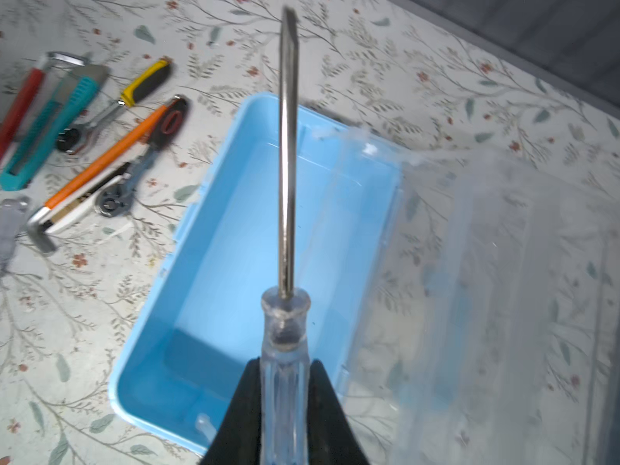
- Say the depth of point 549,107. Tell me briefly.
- Roughly 376 millimetres from the viewpoint.
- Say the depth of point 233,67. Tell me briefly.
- Roughly 314 millimetres from the viewpoint.
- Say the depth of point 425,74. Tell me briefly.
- Roughly 356 millimetres from the viewpoint.
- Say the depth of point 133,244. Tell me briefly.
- Roughly 257 millimetres from the viewpoint.
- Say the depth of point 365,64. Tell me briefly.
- Roughly 345 millimetres from the viewpoint.
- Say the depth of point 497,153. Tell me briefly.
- Roughly 349 millimetres from the viewpoint.
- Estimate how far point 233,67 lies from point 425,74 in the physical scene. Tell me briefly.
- About 250 millimetres.
